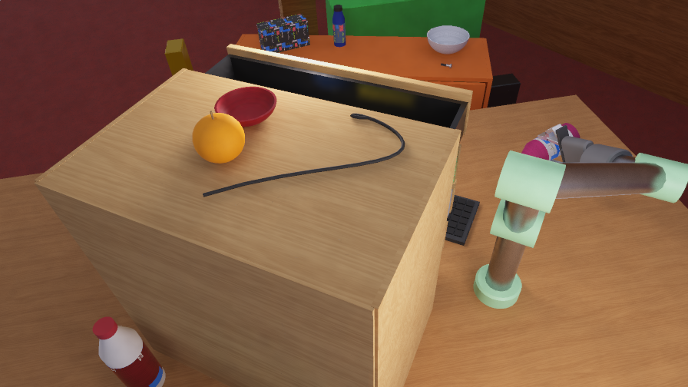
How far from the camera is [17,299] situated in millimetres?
934

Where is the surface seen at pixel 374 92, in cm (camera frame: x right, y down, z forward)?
(4.7, -15.5, 71.0)

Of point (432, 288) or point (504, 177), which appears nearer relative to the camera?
point (504, 177)

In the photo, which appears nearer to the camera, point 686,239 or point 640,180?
point 640,180

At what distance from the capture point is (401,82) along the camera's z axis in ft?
2.25

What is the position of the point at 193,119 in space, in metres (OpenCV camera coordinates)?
(-0.203, -0.100, 0.625)

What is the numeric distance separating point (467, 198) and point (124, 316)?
2.489ft

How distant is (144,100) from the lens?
0.66 metres

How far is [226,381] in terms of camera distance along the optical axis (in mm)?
772

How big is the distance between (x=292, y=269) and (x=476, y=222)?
673 millimetres

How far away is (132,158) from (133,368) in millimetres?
353

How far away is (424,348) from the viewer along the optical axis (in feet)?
2.68

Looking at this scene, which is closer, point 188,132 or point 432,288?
point 188,132

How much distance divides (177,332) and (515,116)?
40.49 inches

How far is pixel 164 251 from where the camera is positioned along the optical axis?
516 millimetres

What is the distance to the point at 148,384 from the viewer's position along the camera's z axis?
760mm

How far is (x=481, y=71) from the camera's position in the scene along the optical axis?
4.926ft
